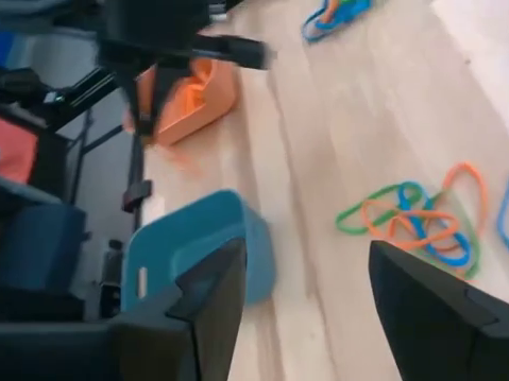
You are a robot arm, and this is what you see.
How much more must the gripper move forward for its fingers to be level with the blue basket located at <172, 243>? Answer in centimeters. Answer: Roughly 24.7 cm ahead of the tips.
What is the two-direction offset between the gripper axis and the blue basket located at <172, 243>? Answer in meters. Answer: You'd move 0.130 m to the left and 0.133 m down.
